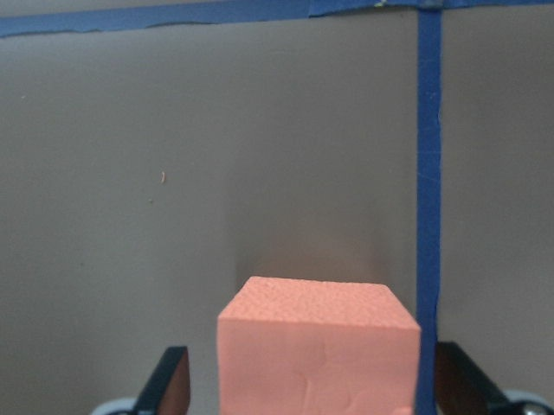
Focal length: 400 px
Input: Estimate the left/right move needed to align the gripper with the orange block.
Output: Left: 0.003 m.
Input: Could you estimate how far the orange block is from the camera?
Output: Around 0.117 m.
